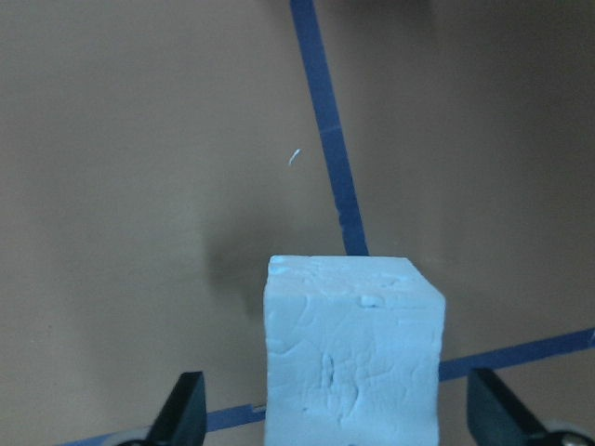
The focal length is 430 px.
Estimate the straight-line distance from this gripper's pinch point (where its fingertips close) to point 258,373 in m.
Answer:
0.055

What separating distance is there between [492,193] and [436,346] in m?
0.084

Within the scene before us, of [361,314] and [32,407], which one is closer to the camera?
[361,314]

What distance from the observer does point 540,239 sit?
0.635 feet

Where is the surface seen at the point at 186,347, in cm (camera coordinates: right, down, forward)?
(-5.3, 5.7, 20.1)

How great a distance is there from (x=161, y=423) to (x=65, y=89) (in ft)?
0.469

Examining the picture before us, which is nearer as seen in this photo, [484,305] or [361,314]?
[361,314]

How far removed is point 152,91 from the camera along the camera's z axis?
182 mm

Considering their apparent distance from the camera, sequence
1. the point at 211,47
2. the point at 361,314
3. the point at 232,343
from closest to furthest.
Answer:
the point at 361,314, the point at 211,47, the point at 232,343

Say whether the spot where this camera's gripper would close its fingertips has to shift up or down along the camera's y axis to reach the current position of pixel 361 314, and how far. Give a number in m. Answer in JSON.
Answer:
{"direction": "up", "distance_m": 0.029}

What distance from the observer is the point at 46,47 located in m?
0.178

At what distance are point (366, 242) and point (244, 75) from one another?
0.089 m

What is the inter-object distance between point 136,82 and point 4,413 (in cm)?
16.9

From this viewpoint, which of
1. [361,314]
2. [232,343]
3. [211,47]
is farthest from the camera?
[232,343]

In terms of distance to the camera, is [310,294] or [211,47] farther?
[211,47]

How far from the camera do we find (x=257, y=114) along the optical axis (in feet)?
0.603

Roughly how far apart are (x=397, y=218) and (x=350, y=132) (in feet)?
0.142

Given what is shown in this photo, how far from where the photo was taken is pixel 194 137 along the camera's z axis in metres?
0.185

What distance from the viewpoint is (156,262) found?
0.194 metres

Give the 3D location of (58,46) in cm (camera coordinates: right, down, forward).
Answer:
(-10.0, -7.4, 17.8)

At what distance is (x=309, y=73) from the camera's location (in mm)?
181

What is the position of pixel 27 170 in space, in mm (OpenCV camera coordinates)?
(-118, -24, 187)

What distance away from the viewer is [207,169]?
0.614 ft

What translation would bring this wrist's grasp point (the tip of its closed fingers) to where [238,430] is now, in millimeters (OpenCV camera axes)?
(-42, 42, 48)

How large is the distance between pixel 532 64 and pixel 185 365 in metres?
0.203

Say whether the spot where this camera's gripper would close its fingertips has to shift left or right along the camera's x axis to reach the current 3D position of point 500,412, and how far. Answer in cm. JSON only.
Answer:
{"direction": "right", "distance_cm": 4.4}

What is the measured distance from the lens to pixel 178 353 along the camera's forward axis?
201mm
